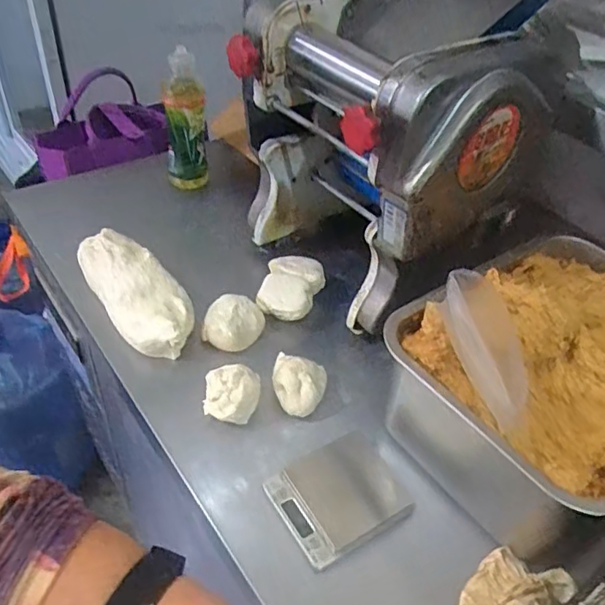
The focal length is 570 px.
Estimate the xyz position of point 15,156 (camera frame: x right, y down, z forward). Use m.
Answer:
(-1.030, -0.523, 2.053)

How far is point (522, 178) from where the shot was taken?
2.385 ft

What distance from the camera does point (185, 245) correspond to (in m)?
0.979

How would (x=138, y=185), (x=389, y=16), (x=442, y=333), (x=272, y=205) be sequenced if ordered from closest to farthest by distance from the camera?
(x=442, y=333) → (x=389, y=16) → (x=272, y=205) → (x=138, y=185)

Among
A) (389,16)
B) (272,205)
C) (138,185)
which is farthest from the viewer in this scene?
(138,185)

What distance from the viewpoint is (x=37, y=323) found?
4.127ft

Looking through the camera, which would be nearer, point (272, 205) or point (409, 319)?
point (409, 319)

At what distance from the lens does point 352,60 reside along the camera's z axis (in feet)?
2.637

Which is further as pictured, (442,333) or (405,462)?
(405,462)

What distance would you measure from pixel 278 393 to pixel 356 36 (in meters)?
0.488

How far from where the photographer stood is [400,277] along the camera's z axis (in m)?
0.695

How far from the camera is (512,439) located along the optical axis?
50.9 cm

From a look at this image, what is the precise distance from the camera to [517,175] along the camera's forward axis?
0.714m

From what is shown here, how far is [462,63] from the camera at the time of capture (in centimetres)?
56.8

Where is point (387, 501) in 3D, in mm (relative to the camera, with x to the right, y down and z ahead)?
(87, 204, 585)

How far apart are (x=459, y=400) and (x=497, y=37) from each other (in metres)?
0.391

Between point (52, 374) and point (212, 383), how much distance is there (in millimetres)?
725

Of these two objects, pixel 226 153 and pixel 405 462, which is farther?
pixel 226 153

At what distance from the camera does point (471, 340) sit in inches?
18.56

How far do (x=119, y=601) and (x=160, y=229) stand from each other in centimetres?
79.1

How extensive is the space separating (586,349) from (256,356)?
0.394m

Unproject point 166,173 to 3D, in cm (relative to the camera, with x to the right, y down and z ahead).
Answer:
(-24.2, -23.0, 102.1)

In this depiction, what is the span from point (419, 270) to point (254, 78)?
0.325 meters
